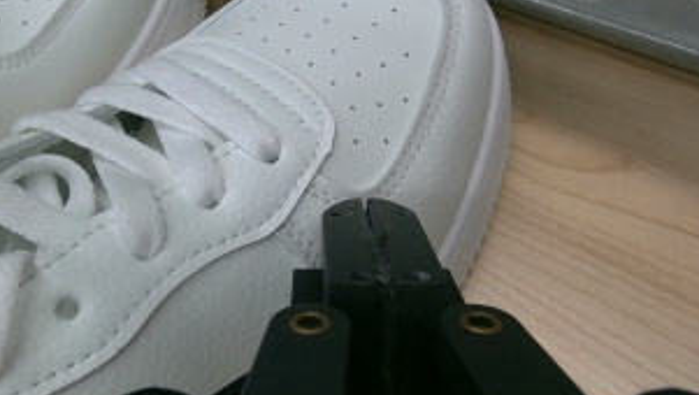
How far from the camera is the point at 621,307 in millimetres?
144

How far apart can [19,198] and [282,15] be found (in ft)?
0.310

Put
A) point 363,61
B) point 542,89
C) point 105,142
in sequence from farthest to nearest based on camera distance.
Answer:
point 542,89, point 363,61, point 105,142

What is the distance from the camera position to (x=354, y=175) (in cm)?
11.5

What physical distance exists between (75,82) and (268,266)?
0.123 m

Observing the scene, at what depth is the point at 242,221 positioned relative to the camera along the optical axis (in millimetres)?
97

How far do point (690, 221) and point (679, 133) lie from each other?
0.099ft

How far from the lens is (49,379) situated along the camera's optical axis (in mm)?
76

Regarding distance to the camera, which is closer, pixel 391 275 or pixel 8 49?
pixel 391 275

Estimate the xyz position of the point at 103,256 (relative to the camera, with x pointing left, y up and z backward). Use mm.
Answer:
(44, -11, -88)

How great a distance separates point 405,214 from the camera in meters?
0.100

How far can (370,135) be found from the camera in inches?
4.83

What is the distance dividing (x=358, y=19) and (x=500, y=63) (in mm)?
45

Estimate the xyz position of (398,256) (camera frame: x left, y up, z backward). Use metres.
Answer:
(-0.008, -0.010, -0.085)

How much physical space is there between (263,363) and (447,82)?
0.097m

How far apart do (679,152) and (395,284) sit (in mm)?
130

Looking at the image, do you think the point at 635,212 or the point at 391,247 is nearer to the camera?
the point at 391,247

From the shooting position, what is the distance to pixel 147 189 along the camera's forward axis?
9.6cm

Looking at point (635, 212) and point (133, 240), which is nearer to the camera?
point (133, 240)

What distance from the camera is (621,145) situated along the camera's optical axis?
165 mm

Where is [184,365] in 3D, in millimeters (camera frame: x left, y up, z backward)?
(29, -29, -86)

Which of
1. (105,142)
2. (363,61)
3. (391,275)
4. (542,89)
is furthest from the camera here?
(542,89)

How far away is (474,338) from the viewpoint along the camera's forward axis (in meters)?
0.068
